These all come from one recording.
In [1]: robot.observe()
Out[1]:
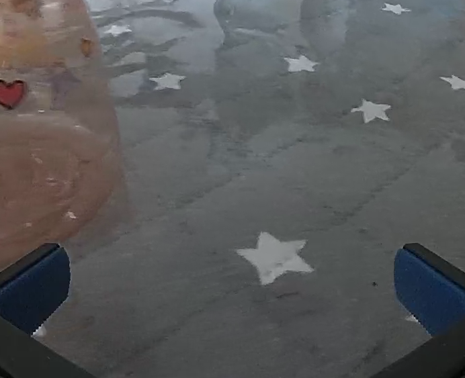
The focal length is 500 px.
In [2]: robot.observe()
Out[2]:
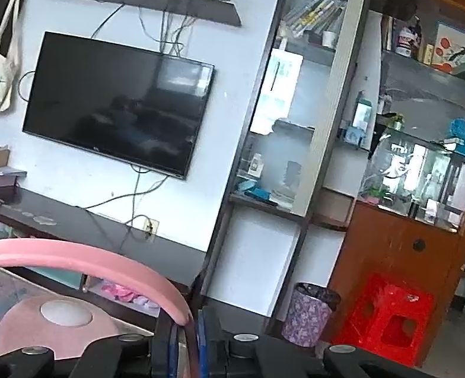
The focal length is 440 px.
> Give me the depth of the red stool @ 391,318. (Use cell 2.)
2074 mm.
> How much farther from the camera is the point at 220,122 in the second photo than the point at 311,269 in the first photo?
2229 mm.
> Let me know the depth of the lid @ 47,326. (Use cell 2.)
145 mm.
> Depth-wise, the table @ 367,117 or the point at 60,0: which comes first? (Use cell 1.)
The point at 60,0.
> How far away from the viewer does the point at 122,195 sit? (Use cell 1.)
238 mm.
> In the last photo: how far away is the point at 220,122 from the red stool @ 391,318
1380 mm.
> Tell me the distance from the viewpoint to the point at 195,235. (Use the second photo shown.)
2491 mm.
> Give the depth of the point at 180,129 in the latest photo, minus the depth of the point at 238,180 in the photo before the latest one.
2178 mm.
